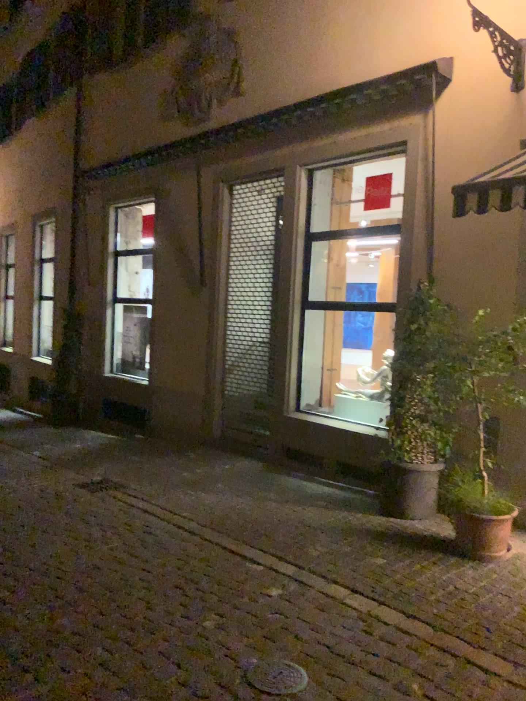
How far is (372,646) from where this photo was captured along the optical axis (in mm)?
3188

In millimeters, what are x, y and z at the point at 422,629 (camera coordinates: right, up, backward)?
(922, -1655, -3375)

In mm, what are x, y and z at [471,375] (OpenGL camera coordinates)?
(1586, -245, -4438)

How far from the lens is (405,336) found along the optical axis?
4.70 meters

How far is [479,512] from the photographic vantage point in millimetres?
4203

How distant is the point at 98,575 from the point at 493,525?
2.81m

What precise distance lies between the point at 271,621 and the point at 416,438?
172cm

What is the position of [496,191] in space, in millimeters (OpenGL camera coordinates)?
(1575, 1018, -3941)

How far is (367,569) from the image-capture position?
416cm

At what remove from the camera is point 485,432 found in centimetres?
453

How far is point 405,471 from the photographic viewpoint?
467 centimetres

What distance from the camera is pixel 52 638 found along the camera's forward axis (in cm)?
310

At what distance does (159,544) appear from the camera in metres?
4.52

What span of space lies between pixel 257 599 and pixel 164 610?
1.93 feet

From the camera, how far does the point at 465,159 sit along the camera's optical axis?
419cm

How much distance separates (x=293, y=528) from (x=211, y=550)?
765 mm
